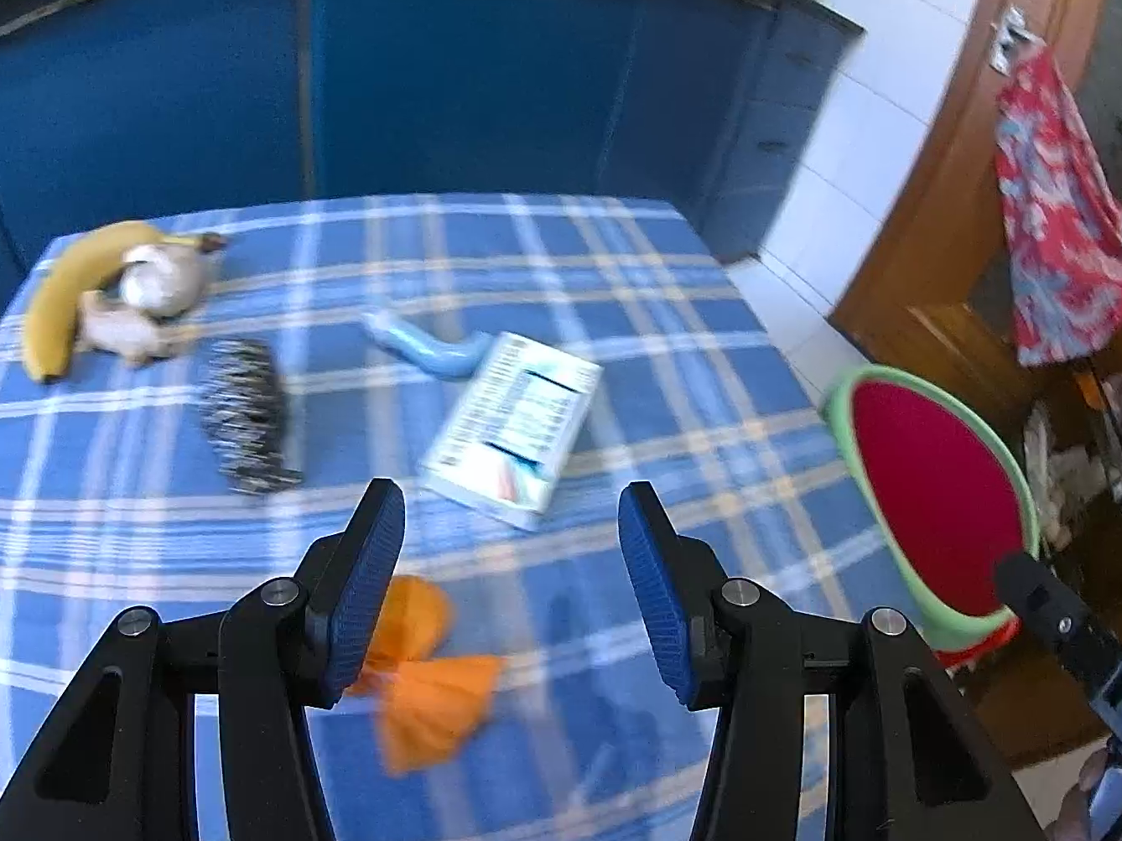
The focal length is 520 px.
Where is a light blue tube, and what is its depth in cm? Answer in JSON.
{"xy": [436, 357], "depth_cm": 25.5}
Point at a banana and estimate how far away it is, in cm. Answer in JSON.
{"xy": [91, 259], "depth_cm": 25.0}
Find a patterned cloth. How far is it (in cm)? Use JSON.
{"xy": [82, 497], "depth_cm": 17.7}
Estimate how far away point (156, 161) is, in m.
0.423
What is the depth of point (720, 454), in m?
0.252
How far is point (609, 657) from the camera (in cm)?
17.6
